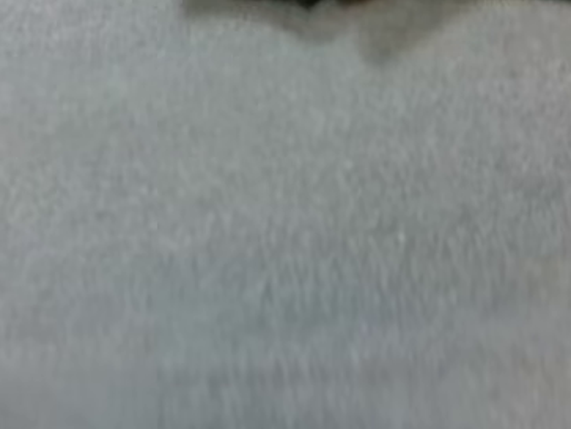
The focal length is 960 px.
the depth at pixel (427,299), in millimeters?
352 mm
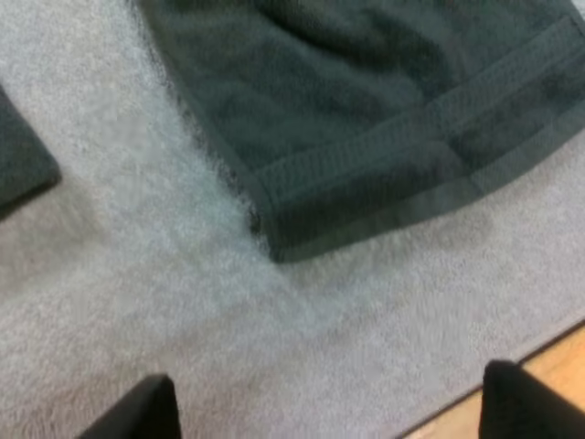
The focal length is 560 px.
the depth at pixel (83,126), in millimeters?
320 mm
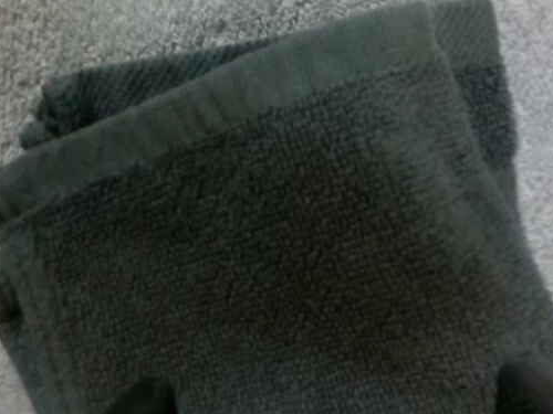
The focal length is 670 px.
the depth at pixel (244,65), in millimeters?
163 mm
